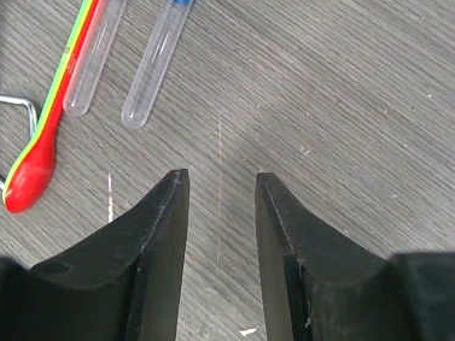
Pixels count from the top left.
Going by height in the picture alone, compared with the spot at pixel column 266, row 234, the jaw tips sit higher.
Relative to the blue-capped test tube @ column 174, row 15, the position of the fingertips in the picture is lower.
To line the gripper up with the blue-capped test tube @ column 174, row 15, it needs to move 24 millimeters left.
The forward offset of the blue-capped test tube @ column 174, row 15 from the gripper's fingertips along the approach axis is 110 millimeters.
